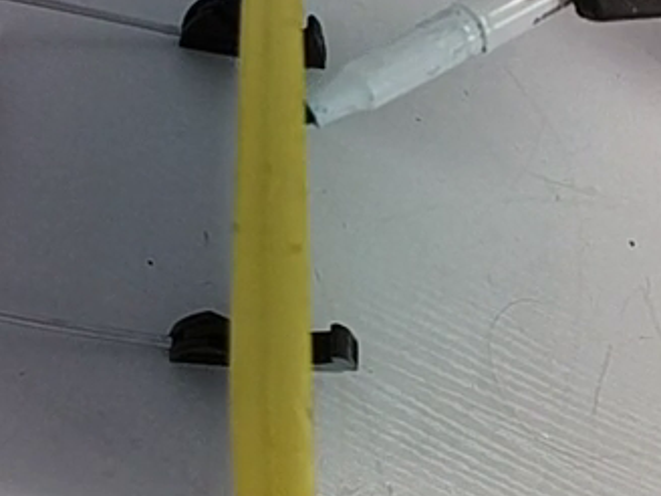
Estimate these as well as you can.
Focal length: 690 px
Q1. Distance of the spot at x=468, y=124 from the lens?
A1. ~36.7 centimeters

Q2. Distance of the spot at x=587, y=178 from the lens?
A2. ~38.3 centimeters

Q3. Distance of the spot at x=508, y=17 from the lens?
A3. ~10.1 centimeters

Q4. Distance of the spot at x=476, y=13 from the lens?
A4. ~10.0 centimeters

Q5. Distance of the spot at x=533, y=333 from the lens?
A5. ~32.4 centimeters

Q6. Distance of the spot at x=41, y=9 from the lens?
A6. ~30.4 centimeters

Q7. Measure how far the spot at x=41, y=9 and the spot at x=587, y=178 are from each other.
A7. ~31.4 centimeters

